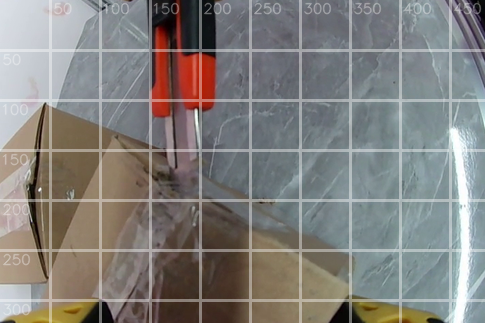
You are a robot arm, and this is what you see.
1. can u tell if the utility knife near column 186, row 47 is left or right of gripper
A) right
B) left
B
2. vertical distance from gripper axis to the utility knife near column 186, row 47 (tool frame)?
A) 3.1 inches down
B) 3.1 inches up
B
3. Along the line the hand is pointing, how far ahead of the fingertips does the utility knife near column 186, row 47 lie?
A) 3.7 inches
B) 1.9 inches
B
